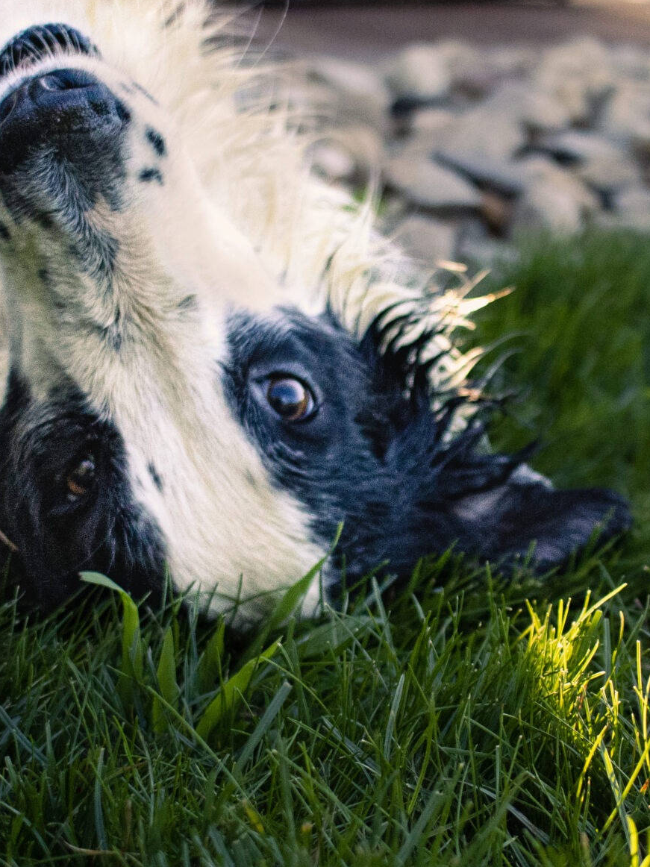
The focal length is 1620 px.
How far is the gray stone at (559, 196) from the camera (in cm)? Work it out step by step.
Endpoints: (513, 206), (599, 205)
Physical span ≈ 21.8 cm
Apparent span = √((599 - 513)² + (206 - 205)²) = 86 px
Depth = focal length × physical span / apparent span = 1620 × 21.8 / 86 = 410.7 cm
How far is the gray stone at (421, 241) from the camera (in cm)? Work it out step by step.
Endpoints: (391, 237), (457, 237)
Physical span ≈ 15.6 cm
Apparent span = 457 - 391 = 66 px
Depth = focal length × physical span / apparent span = 1620 × 15.6 / 66 = 382.9 cm
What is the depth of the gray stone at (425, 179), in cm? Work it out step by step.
Endpoints: (389, 159), (474, 210)
Physical span ≈ 25.2 cm
Apparent span = √((474 - 389)² + (210 - 159)²) = 99 px
Depth = focal length × physical span / apparent span = 1620 × 25.2 / 99 = 412.4 cm
